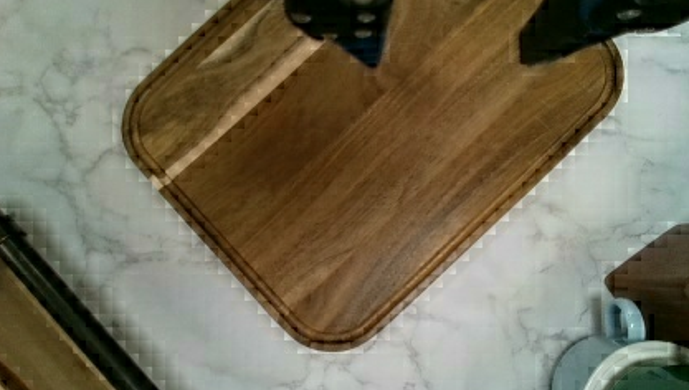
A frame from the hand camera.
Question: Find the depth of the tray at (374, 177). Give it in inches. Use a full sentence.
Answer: Seen from the camera, the tray at (374, 177) lies at a depth of 17.8 inches.

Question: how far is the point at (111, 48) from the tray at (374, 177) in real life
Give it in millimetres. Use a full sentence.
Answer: As the crow flies, the tray at (374, 177) to the point at (111, 48) is 288 millimetres.

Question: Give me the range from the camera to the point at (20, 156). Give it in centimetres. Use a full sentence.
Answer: The point at (20, 156) has a depth from the camera of 49.2 centimetres.

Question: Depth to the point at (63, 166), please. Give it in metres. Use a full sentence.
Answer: The point at (63, 166) sits 0.487 metres from the camera.

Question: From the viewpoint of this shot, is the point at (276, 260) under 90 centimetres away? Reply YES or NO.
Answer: YES

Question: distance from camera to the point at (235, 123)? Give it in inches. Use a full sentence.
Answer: The point at (235, 123) appears at a camera distance of 18.5 inches.

